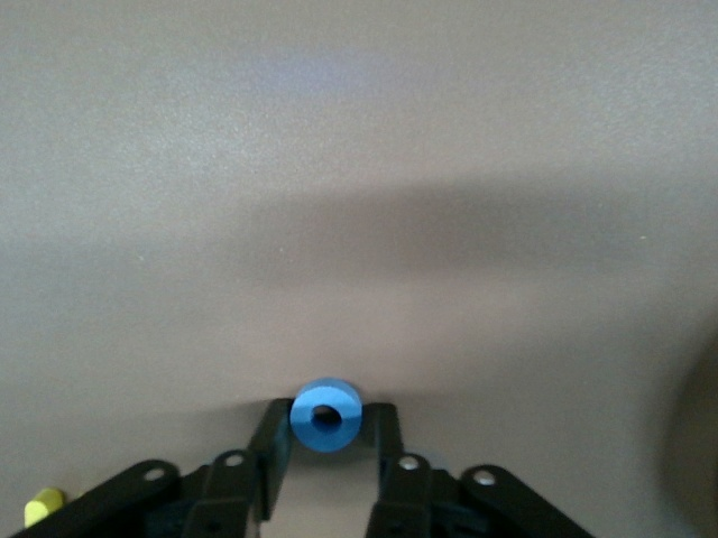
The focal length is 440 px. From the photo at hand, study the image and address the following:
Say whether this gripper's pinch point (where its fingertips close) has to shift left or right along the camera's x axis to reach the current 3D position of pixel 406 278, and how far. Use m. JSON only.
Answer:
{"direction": "right", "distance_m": 0.026}

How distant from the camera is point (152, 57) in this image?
13.6cm

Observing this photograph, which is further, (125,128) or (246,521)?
(125,128)

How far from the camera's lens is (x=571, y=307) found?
14.7 centimetres

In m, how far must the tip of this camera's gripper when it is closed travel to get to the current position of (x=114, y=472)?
0.085

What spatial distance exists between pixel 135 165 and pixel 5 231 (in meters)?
0.053

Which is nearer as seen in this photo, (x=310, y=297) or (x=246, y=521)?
(x=246, y=521)

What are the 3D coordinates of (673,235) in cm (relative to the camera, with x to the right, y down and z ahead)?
(10.2, -1.1, 14.1)

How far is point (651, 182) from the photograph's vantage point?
138 mm

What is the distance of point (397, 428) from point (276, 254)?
0.069m

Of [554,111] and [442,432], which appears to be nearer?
[554,111]

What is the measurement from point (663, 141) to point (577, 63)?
3.7 centimetres

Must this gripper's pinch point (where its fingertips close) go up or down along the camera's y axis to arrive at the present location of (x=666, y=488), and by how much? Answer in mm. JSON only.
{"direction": "down", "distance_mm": 20}

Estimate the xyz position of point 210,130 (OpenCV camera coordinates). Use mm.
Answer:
(-49, -45, 139)

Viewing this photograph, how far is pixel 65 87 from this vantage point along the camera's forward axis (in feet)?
0.455

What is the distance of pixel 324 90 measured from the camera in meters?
0.136

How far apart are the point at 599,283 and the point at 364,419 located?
94mm

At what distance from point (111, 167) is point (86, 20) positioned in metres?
0.045

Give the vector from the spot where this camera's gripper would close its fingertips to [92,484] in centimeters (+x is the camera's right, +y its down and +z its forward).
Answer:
(-9.3, 2.3, 0.1)

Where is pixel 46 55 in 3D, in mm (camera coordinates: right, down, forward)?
(-100, -69, 137)

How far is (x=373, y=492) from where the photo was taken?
0.162 metres

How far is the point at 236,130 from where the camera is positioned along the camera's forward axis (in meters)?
0.139

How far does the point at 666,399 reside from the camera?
0.151 m

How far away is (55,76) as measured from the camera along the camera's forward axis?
13.8cm
